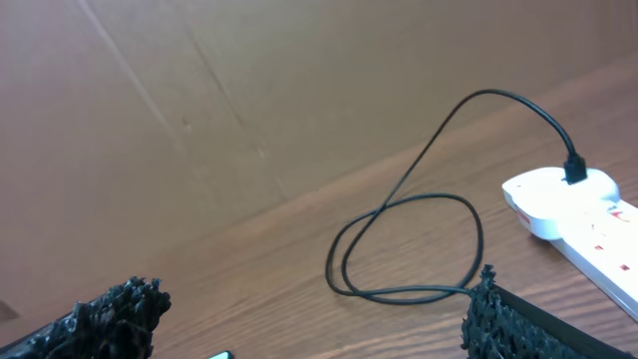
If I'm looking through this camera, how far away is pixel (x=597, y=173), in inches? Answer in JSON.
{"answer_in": 10.4}
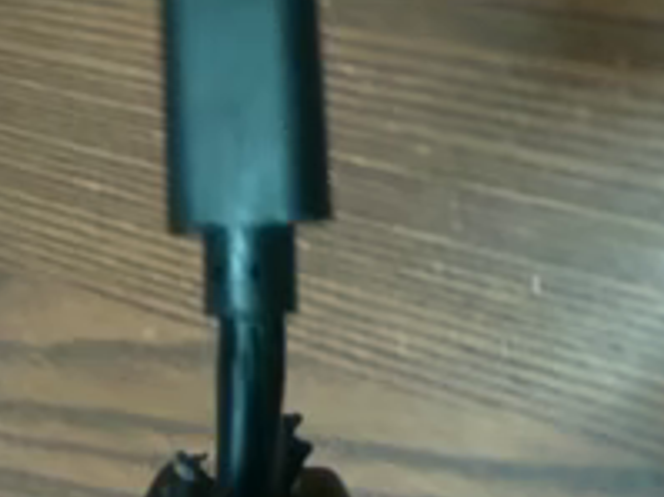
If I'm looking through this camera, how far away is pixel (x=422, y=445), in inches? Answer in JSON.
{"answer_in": 9.8}
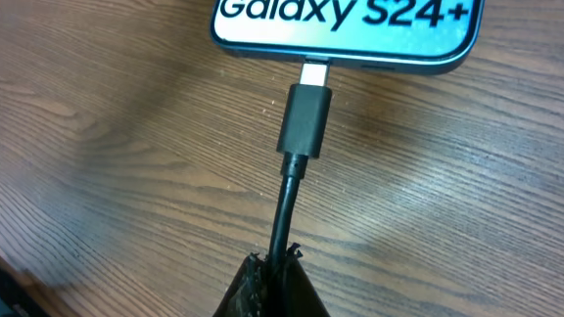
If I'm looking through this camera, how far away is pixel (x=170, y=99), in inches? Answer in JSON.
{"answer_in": 12.8}
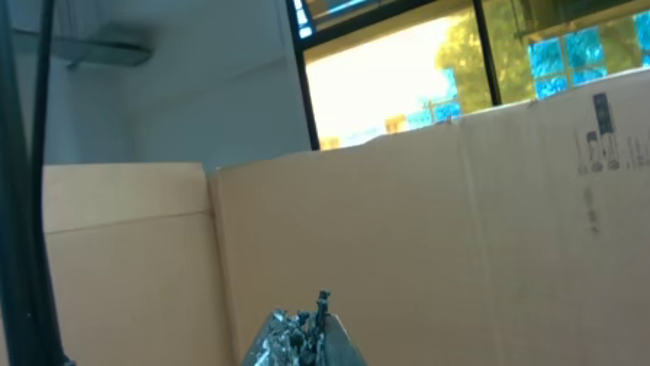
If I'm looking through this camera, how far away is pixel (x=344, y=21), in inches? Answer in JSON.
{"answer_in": 125.7}
